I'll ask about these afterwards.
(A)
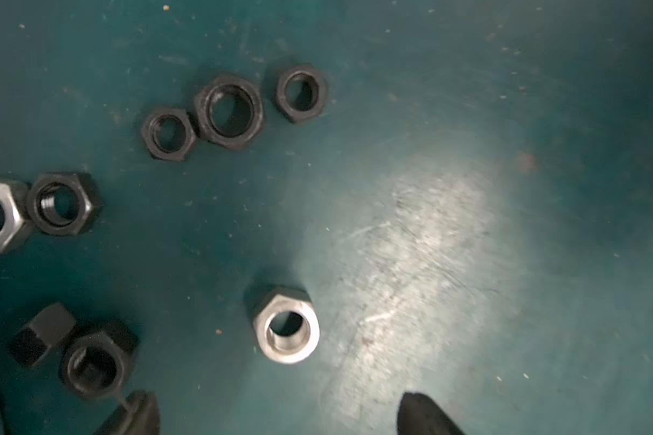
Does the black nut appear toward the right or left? Left.
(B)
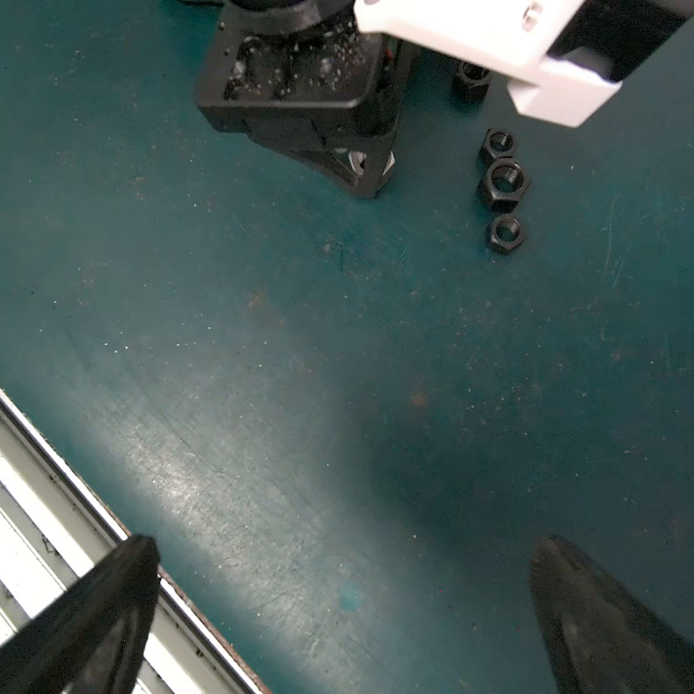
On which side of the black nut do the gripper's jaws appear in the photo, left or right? Left.
